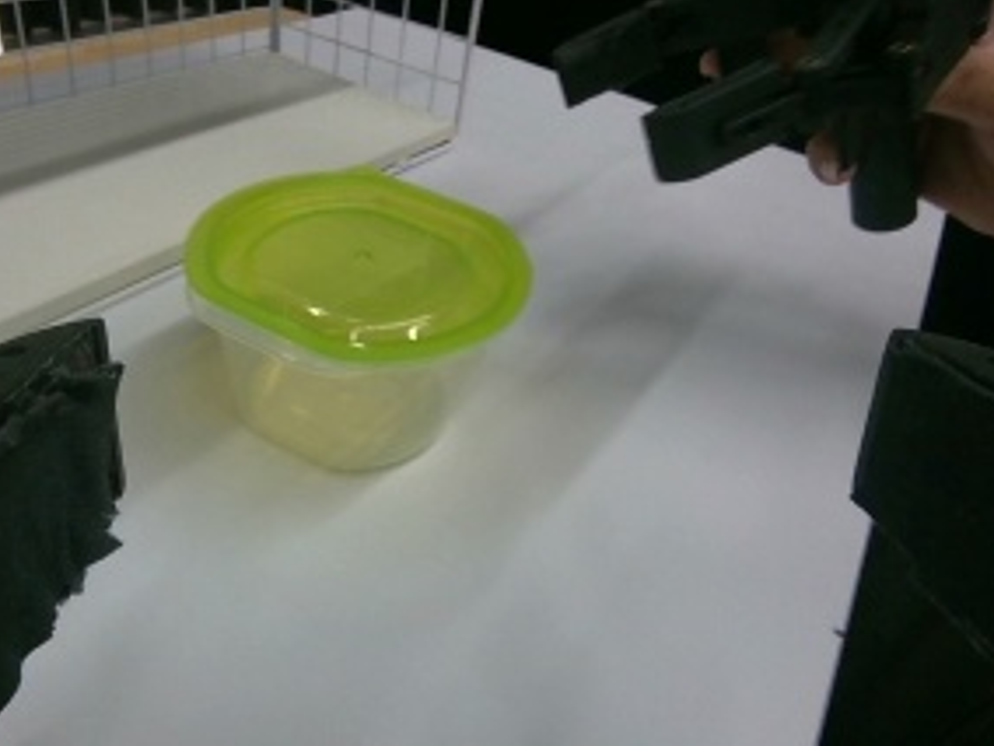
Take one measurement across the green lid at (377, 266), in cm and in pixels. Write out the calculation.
True size ≈ 10.4 cm
Edge pixels: (187, 266), (526, 266)
Apparent size = 526 − 187 = 339 px
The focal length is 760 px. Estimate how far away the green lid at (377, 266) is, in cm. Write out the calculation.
Depth = focal length × true size ÷ apparent size = 760 × 10.4 ÷ 339 = 23.3 cm
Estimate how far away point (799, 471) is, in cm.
27.5
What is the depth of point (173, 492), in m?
0.23
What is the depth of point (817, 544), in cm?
24.7
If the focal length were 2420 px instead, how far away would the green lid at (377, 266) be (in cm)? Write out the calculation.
Depth = focal length × true size ÷ apparent size = 2420 × 10.4 ÷ 339 = 74.2 cm
